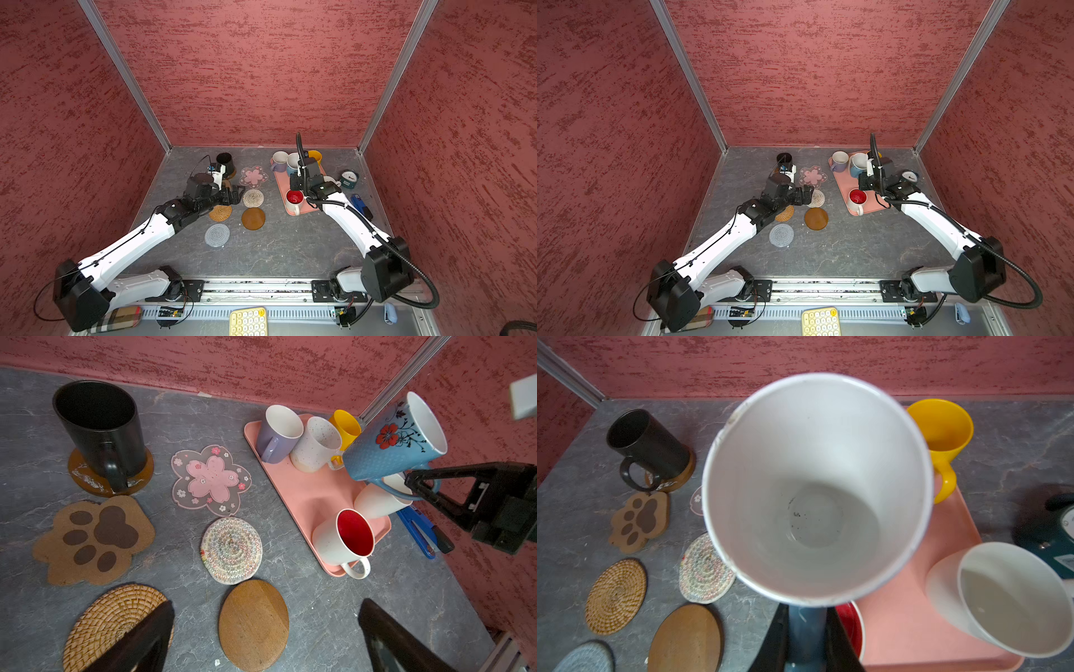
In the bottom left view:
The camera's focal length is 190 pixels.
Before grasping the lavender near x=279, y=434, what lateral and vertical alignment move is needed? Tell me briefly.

Approximately 3cm to the right and 3cm up.

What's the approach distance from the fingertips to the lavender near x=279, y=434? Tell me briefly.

Something like 32cm.

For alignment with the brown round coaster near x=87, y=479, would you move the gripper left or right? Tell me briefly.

The brown round coaster near x=87, y=479? left.

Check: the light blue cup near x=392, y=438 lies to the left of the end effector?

Nope.

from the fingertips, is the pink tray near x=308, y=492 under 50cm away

Yep.

